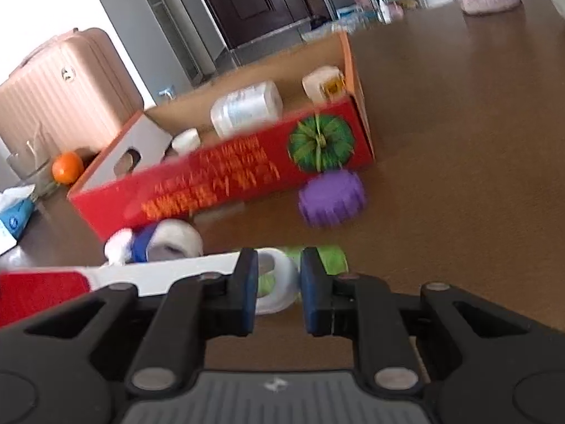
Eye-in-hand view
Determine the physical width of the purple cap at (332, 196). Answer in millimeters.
Looks like 52 millimeters.

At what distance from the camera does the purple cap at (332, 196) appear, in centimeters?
Around 31.4 centimeters.

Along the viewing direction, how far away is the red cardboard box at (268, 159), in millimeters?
The red cardboard box at (268, 159) sits about 363 millimeters away.

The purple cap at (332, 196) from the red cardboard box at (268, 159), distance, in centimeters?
It comes to 7.6 centimeters.

